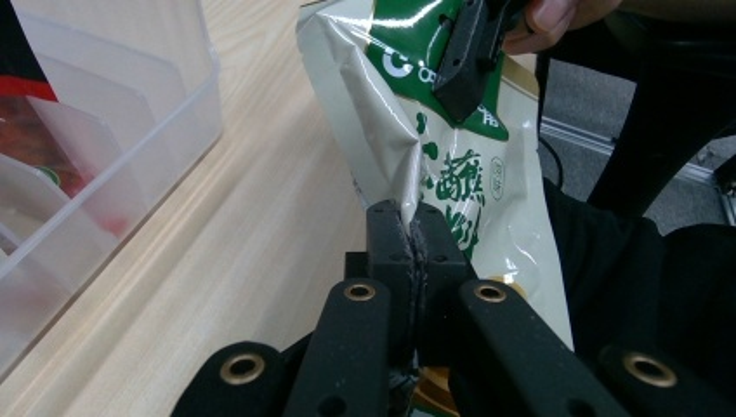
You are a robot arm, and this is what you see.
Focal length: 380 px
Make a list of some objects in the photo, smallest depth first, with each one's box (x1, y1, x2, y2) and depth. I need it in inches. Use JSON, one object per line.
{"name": "clear plastic bin", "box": [0, 0, 222, 381], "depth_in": 8.0}
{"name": "black chair", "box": [536, 12, 736, 215], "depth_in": 11.0}

